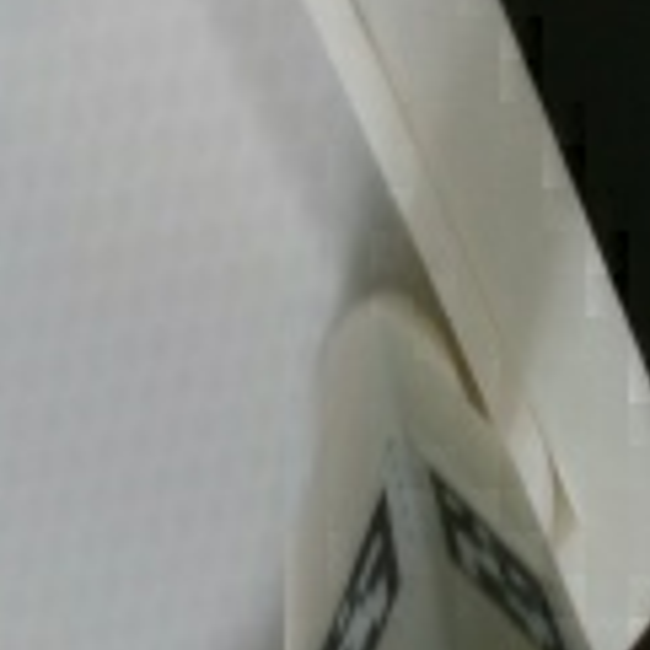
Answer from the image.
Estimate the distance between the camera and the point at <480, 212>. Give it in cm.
15.6 cm
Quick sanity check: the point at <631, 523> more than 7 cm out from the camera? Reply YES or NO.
YES
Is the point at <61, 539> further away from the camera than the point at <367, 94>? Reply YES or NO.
YES
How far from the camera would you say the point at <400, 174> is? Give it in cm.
15.6 cm
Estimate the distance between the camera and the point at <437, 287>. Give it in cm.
15.9 cm
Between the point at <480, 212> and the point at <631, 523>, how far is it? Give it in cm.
4.9 cm
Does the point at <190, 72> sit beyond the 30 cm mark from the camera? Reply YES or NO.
NO
